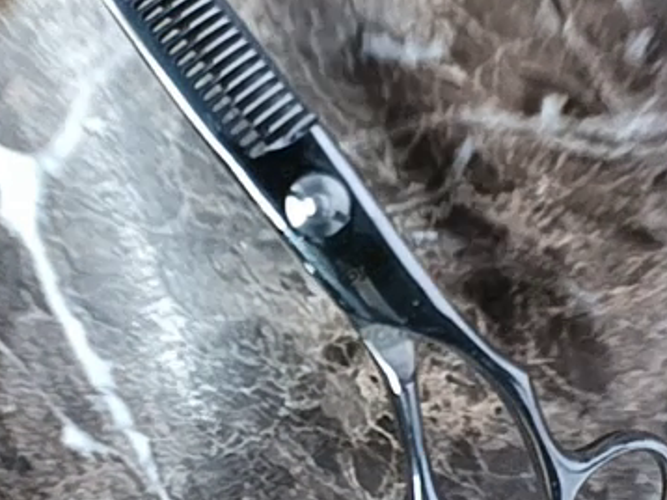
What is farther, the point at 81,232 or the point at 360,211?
the point at 81,232

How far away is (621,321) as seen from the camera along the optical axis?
0.121 metres

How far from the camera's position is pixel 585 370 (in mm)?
123

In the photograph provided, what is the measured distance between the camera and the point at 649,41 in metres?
0.110

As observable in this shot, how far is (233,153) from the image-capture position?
7.7 cm

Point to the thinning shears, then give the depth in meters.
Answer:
(310, 200), 0.079 meters

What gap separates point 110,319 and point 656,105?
0.390 feet

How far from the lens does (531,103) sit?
11.4 cm

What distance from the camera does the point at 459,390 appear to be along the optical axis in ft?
0.411

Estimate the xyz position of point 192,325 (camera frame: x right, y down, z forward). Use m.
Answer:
(-0.028, 0.015, 0.127)

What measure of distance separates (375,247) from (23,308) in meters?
0.088

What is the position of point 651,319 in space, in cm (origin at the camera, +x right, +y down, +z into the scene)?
(6.5, 1.5, 12.0)

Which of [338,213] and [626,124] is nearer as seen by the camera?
[338,213]

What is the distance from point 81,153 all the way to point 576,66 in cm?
9.9

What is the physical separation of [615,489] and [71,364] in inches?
4.89

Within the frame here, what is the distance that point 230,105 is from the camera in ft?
0.250

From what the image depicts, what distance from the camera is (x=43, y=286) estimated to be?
12.7 centimetres
